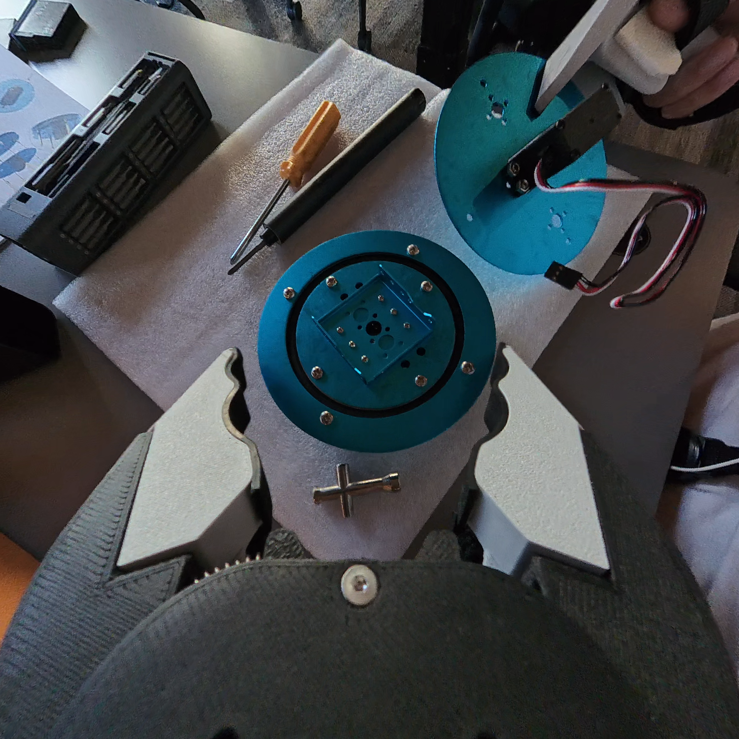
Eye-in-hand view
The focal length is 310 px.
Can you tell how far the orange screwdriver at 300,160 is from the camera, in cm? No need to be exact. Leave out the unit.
22

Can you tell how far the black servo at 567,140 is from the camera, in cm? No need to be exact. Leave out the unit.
15

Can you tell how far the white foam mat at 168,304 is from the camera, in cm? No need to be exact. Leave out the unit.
21

